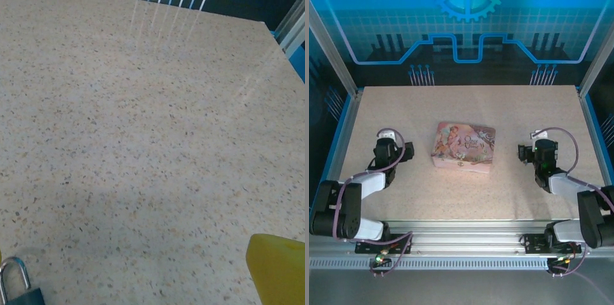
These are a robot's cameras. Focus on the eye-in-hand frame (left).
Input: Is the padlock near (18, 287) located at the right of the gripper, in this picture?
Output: no
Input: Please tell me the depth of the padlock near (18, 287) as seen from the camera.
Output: 155 mm
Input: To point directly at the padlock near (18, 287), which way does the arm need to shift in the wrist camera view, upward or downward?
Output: down
